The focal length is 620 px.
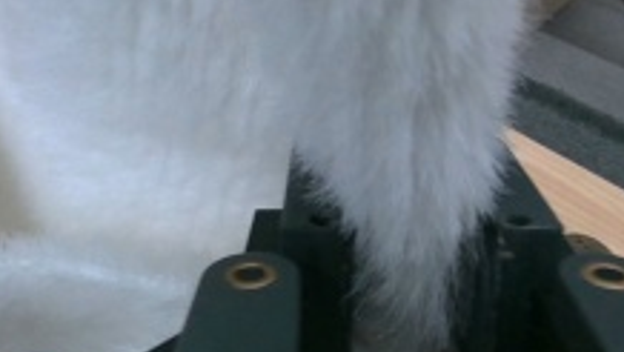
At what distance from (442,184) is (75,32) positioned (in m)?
0.124

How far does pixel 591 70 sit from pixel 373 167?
5.393ft

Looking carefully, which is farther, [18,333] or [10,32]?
[10,32]

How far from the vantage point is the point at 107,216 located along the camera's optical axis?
0.564 feet

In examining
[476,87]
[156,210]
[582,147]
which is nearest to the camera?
[476,87]

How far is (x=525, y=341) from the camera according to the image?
0.263ft

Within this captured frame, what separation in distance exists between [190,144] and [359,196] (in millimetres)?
88

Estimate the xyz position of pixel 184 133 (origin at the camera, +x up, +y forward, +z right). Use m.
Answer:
(0.011, 0.164, -0.033)

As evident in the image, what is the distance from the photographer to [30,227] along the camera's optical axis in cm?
17.7

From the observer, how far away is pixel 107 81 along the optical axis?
0.551 ft

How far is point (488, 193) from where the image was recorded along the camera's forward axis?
83mm

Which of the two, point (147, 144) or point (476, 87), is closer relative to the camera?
point (476, 87)

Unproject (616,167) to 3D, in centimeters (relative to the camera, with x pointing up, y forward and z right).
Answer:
(1.9, 131.1, 65.9)

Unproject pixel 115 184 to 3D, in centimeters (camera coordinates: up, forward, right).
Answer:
(-0.2, 17.2, -5.3)

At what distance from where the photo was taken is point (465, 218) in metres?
0.082

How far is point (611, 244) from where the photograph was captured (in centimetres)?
43.6

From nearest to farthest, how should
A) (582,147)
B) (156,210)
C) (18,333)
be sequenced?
(18,333)
(156,210)
(582,147)

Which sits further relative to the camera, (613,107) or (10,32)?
(613,107)

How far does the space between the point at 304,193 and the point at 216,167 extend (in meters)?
0.076

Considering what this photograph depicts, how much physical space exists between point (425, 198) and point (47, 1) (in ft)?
0.430

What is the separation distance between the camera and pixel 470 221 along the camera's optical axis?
83 mm

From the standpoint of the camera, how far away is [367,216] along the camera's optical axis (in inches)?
3.34

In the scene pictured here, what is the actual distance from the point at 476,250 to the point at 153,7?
0.341ft
